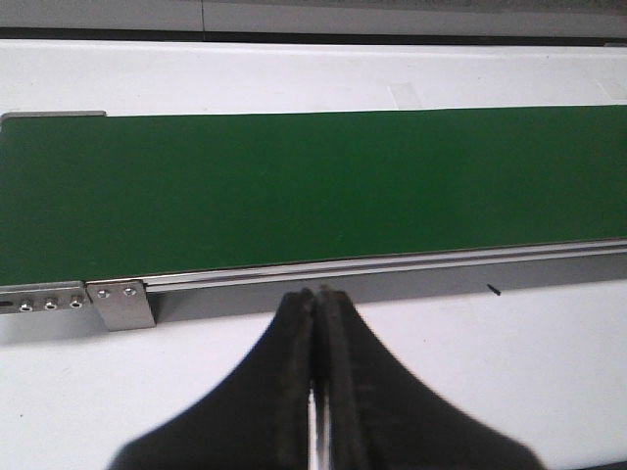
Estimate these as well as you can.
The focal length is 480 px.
Q1. Which is nearer to us in this shot, the spot at pixel (159, 128) or the spot at pixel (189, 57)?
A1. the spot at pixel (159, 128)

Q2. Range to the spot at pixel (230, 168)?
A2. 37.0 centimetres

Q3. What's the camera depth reading for the spot at pixel (125, 118)?
A3. 39.0 centimetres

Q4. The spot at pixel (357, 450) or the spot at pixel (230, 121), which one's closer?
A4. the spot at pixel (357, 450)

